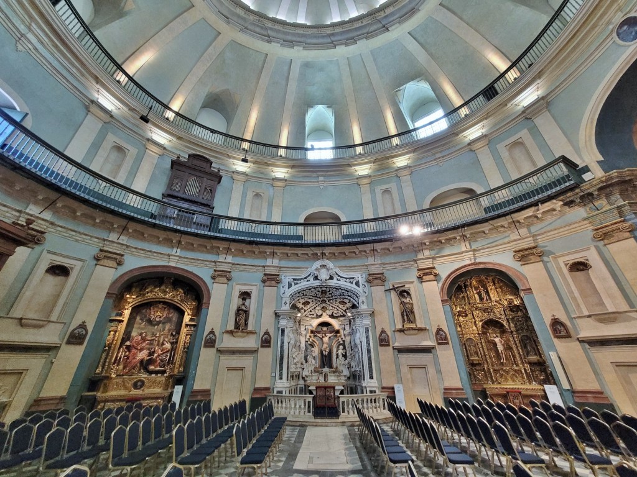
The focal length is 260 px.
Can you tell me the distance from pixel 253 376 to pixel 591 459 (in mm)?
8463

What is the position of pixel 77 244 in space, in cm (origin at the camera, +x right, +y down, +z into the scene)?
(-736, 18, 800)

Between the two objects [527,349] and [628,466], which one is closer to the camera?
[628,466]

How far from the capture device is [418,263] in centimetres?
1030

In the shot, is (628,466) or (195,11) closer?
(628,466)

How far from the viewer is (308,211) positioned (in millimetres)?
13227

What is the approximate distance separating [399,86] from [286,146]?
782 cm

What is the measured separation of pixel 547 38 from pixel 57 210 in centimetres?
1816

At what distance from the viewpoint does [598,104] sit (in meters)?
7.96

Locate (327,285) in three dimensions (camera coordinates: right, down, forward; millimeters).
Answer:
(367, 1910, 10648)

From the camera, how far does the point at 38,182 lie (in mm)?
6996

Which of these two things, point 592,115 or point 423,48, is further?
point 423,48

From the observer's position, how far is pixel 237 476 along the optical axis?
4090 mm

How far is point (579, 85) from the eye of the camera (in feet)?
28.2

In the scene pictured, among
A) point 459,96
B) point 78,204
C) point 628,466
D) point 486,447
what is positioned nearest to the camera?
point 628,466

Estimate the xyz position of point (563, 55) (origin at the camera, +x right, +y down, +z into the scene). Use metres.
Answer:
(8.41, -6.29, 8.99)

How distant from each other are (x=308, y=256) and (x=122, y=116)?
9.59m

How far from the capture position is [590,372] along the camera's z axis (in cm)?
677

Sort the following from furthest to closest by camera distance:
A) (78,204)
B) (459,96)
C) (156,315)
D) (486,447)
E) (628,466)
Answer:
(459,96), (156,315), (78,204), (486,447), (628,466)

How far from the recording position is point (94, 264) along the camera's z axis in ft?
27.1

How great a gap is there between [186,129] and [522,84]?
49.0 feet

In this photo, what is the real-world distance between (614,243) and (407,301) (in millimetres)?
5841

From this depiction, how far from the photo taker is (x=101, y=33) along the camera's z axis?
11.3m
